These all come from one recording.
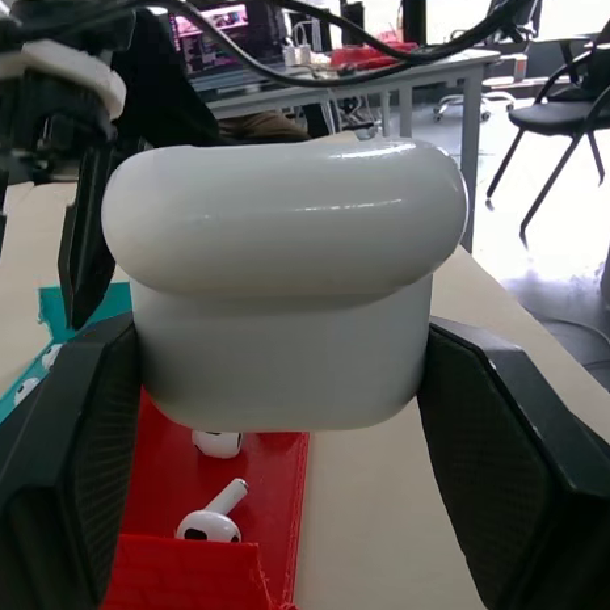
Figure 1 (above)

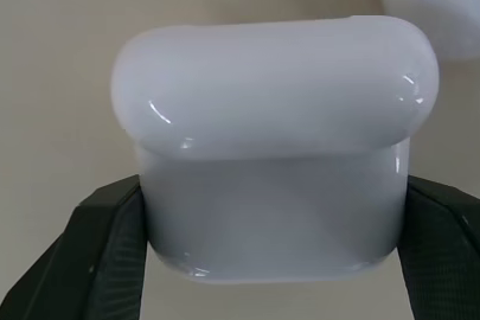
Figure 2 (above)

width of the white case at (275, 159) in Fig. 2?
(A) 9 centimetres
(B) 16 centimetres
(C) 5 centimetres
(C) 5 centimetres
